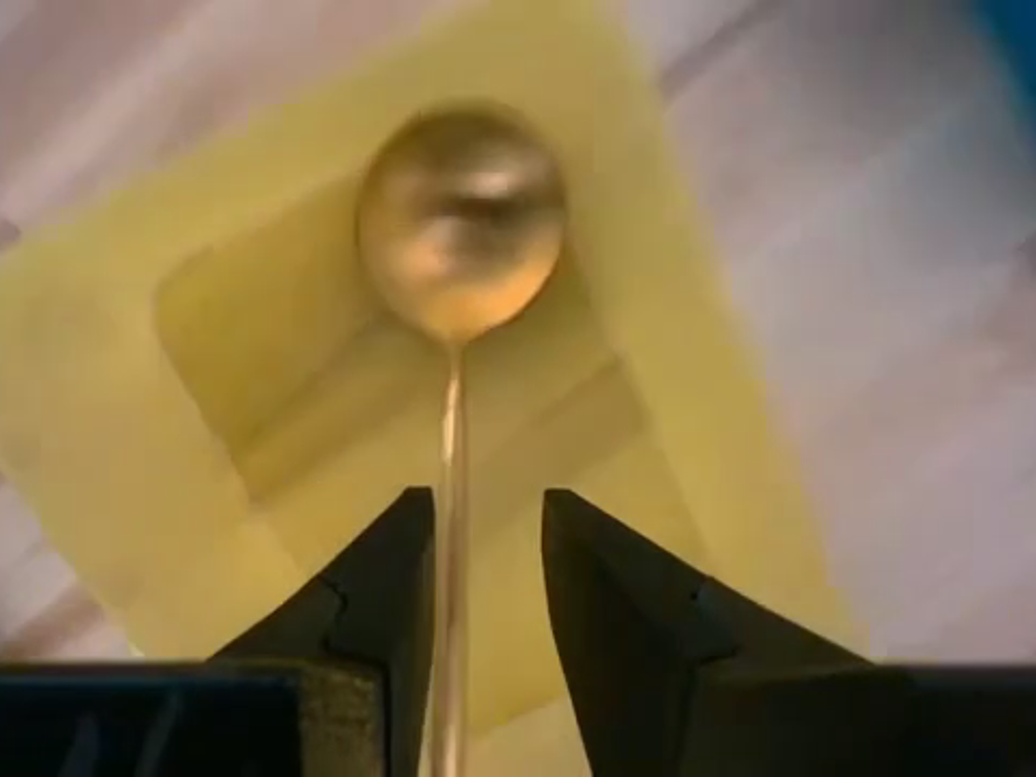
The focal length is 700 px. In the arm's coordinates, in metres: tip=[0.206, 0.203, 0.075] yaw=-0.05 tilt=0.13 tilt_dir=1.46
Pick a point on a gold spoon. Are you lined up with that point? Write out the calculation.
Gold spoon: pixel (462, 216)
Going straight down, the gripper lands at: (463, 400)
Gap right in the picture ≈ -0.002 m
Gap up in the picture ≈ 0.047 m
Picture right, in the arm's axes = (cos(yaw), sin(yaw)) = (cos(-0.05), sin(-0.05)) = (0.999, -0.050)
Picture up, in the arm's axes = (-sin(yaw), cos(yaw)) = (0.050, 0.999)
Move = gap right × picture right + gap up × picture up = -0.002 × (0.999, -0.050) + 0.047 × (0.050, 0.999) = (0.000, 0.047) m
New position = tip + move = (0.206, 0.203) + (0.000, 0.047) = (0.206, 0.250) m
Length of the move = √(0.000² + 0.047²) = 0.047 m
Lined up (within 0.02 m)? 0.047 ≥ 0.02, so no
